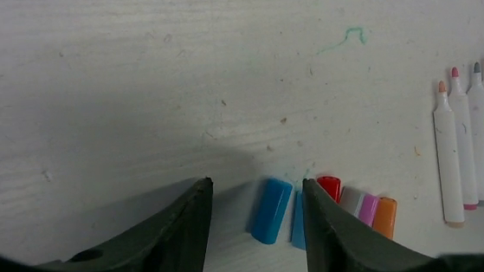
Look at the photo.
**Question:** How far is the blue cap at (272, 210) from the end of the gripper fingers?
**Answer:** 2.4cm, roughly.

